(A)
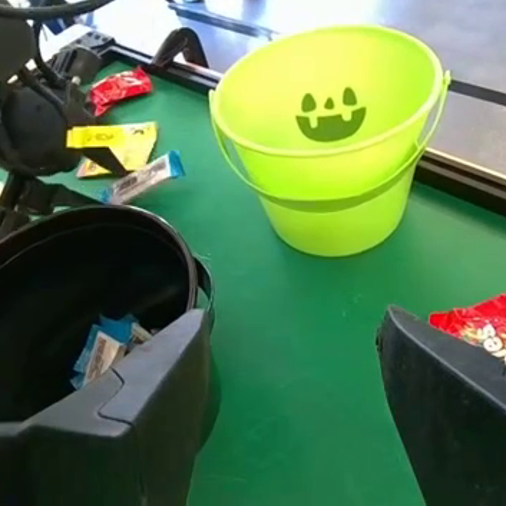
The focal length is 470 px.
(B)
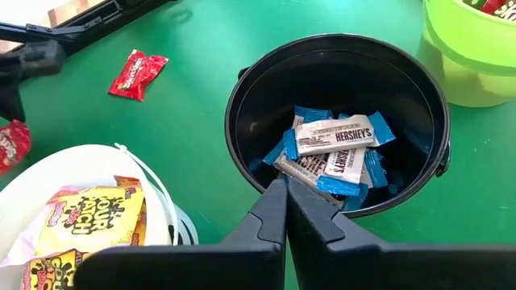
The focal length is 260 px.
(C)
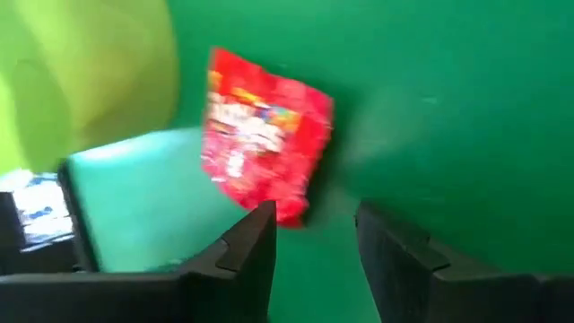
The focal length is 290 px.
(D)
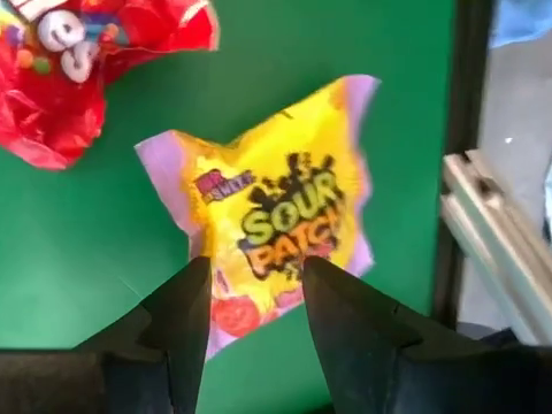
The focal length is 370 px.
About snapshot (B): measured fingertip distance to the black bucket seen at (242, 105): 5 inches.
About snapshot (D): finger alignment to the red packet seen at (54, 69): Left 2 inches and up 2 inches.
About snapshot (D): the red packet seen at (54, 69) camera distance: 4 inches.
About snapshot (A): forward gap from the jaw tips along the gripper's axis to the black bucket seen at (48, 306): 7 inches.
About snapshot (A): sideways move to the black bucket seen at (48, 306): Left 6 inches.
